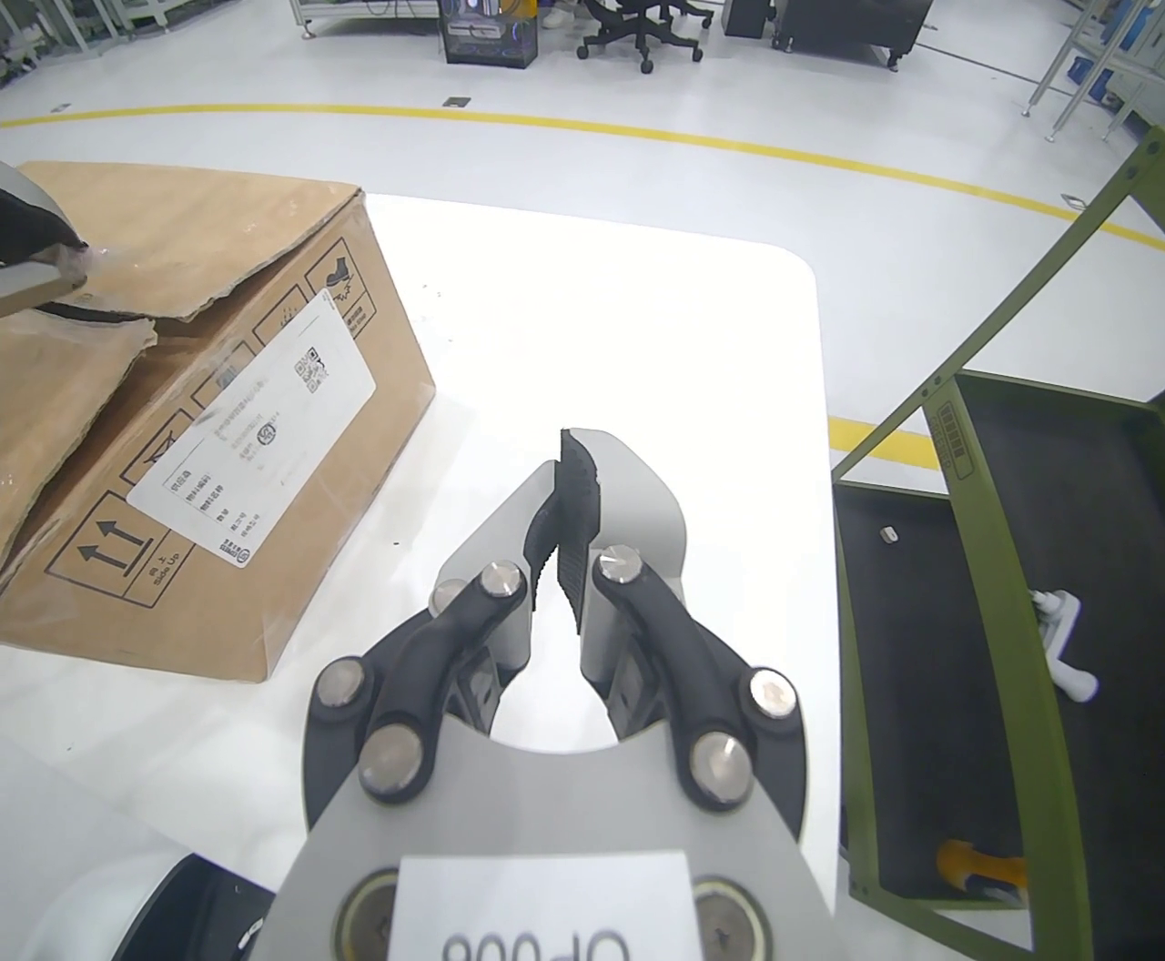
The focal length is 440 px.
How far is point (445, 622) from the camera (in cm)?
7.5
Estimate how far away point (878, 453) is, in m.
1.060
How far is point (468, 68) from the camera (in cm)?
218.9
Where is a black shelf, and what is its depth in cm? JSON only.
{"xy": [1002, 565], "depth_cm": 43.5}
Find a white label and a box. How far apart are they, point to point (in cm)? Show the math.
White label: at (257, 427), depth ≈ 20.1 cm
Box: at (227, 384), depth ≈ 18.2 cm
Offset across the image ≈ 1.7 cm
Depth offset = 20.1 - 18.2 = 1.9 cm
Distance = √(offset across the image² + depth offset²) = √(1.7² + 1.9²) = 2.5 cm
